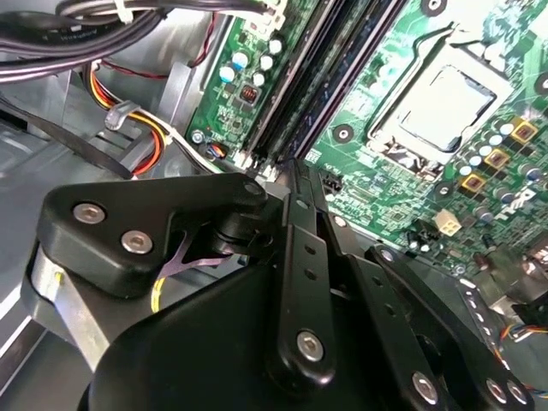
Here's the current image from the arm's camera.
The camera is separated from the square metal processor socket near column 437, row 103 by 0.178 meters.
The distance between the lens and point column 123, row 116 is 0.167 meters.
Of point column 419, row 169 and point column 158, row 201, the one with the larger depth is point column 419, row 169.
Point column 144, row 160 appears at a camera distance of 0.181 meters.
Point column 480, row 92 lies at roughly 0.174 meters from the camera.
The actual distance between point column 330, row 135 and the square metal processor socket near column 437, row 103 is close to 0.059 meters.
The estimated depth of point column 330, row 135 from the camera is 0.197 meters.
